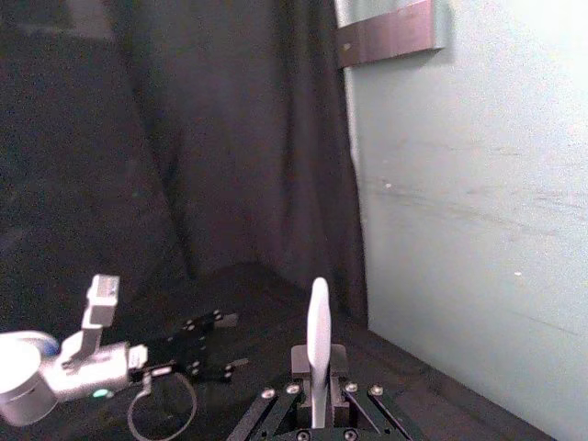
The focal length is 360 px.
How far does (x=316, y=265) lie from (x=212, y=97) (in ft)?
1.787

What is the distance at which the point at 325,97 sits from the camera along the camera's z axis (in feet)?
2.980

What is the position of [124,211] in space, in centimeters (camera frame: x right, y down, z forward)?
(-39.0, -2.2, 83.2)

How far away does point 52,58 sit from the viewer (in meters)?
0.695

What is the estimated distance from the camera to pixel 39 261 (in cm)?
77.6

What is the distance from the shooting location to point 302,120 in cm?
92.6

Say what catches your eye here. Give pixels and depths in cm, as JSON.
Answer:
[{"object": "spoon", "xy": [319, 332], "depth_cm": 14.6}]

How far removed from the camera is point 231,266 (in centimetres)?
101.2

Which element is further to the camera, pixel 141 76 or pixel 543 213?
pixel 141 76

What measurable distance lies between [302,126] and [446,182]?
37.6 cm

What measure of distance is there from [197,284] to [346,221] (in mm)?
432

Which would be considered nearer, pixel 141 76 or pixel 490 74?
pixel 490 74

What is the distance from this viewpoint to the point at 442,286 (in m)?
0.876

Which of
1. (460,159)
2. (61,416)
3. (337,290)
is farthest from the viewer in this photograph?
(337,290)

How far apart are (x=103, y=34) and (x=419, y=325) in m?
1.012

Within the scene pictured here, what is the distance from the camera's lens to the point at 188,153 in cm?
86.9

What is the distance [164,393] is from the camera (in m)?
0.577

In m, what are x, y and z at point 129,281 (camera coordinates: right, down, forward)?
(-0.402, 0.147, 0.881)
